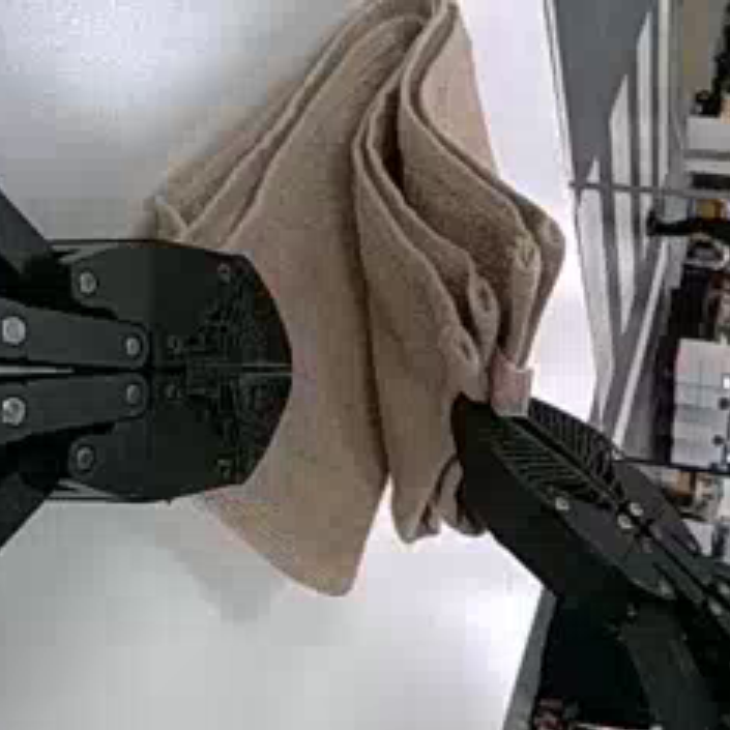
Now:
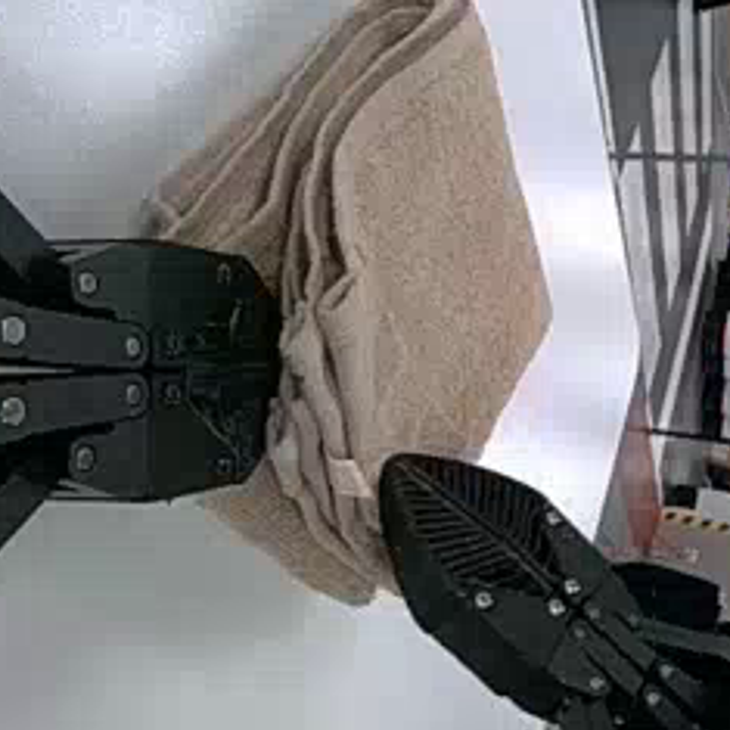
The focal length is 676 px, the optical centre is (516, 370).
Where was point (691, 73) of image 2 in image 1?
[649, 109]
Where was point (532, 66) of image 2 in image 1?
[502, 116]
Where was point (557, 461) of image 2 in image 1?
hidden
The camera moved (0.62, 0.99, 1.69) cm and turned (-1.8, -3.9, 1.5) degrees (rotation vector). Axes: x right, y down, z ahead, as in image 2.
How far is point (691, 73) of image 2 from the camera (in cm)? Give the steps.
Match in image 1: (649, 109)
Lens distortion: small
Without the rotation = (649, 109) rotated by (1.8, 3.9, -1.5) degrees = (692, 76)
Disparity in y = 76 - 73 = 3 px, too small to triangulate
Estimated depth ≈ 536.1 cm
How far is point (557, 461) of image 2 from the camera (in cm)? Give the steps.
Match in image 1: hidden, so can't triangulate
Estimated depth ≈ 60.2 cm
